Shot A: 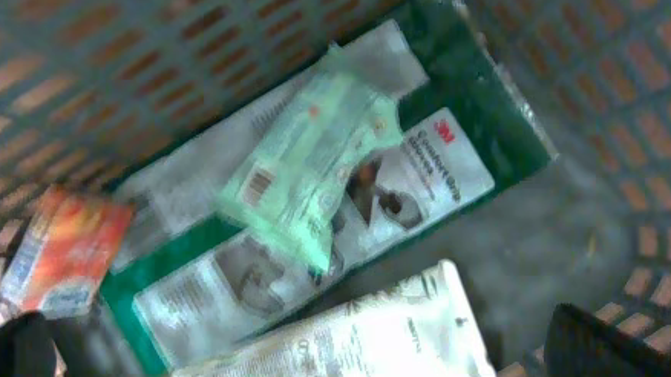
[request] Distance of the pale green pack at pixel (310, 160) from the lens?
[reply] 29.0 centimeters
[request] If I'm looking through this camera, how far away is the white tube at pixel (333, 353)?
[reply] 30.4 centimeters
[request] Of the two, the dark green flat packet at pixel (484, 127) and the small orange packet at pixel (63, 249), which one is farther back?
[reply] the dark green flat packet
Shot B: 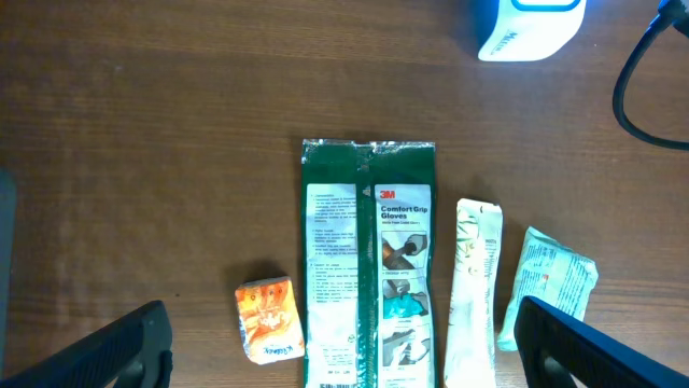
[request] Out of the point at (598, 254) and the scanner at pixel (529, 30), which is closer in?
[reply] the scanner at pixel (529, 30)
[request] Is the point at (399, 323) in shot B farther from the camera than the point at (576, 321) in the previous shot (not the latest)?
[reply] yep
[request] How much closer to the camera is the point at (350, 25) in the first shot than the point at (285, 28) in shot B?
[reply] 5.9 centimeters
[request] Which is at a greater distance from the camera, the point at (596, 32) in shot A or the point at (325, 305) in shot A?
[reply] the point at (325, 305) in shot A
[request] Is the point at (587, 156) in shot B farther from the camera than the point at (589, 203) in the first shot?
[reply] yep
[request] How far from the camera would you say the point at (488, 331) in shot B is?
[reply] 34.1 centimeters
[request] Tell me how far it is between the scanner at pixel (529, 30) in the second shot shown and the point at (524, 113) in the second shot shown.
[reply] 9.2 centimeters
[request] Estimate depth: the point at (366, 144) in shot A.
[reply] 28.9 centimeters
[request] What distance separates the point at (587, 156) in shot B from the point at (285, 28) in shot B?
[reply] 37.1 centimeters
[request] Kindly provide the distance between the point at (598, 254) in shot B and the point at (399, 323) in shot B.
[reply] 24.8 centimeters
